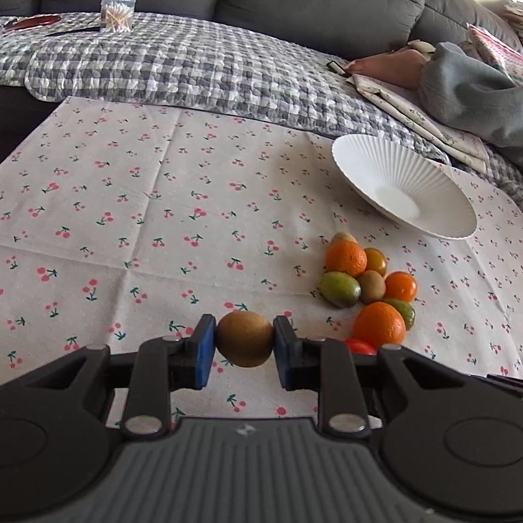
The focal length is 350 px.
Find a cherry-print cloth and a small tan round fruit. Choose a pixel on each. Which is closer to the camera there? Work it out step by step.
Cherry-print cloth: at (127, 221), depth: about 30.4 cm
Small tan round fruit: at (243, 332), depth: about 13.2 cm
Depths: 13.2 < 30.4
Closer to the camera: small tan round fruit
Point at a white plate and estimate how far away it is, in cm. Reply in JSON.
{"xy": [402, 184], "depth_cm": 45.4}
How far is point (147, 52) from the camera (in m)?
0.481
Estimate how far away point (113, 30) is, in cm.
56.6
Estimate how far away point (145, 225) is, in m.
0.307
